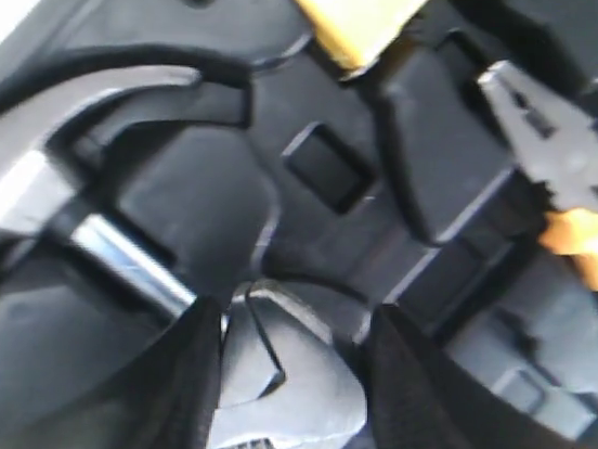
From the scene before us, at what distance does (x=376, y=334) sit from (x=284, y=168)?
61 mm

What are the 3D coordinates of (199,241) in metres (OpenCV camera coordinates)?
(-0.028, 0.005, 0.150)

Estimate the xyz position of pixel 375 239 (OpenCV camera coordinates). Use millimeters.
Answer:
(23, 4, 161)

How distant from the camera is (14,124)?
0.132 m

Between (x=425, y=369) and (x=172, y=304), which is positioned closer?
(x=425, y=369)

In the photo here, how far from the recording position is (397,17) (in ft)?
0.468

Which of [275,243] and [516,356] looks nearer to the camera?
[275,243]

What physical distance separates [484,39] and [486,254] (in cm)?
7.1

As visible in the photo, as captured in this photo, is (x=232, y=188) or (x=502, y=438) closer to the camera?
(x=502, y=438)

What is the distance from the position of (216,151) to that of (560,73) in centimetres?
10.5

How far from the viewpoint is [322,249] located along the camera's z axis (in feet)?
0.518

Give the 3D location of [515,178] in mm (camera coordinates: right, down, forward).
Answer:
(71, -15, 179)

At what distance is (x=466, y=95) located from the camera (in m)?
0.171

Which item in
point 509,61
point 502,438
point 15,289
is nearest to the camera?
point 502,438

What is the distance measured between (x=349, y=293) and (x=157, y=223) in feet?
0.198

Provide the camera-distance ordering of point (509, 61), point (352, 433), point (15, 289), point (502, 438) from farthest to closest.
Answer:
1. point (509, 61)
2. point (15, 289)
3. point (352, 433)
4. point (502, 438)

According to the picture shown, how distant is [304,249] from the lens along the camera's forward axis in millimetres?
157

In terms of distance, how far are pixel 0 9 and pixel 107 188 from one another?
0.057 meters

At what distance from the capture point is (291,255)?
0.156 meters

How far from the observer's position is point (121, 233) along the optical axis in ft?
0.482

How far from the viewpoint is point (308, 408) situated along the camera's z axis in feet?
0.376

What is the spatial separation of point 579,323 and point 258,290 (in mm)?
118

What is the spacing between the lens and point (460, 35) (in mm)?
167
